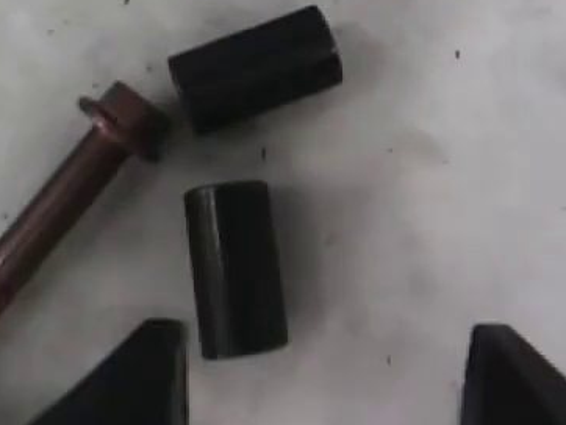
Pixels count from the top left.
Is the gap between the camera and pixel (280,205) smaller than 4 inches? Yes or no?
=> No
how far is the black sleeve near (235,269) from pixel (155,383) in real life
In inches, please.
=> 2.3 inches
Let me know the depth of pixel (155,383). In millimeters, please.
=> 99 millimeters
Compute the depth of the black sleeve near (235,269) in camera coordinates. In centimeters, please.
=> 15.7 centimeters
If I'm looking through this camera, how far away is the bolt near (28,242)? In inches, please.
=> 6.4 inches
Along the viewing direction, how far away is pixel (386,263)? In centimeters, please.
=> 17.1 centimeters
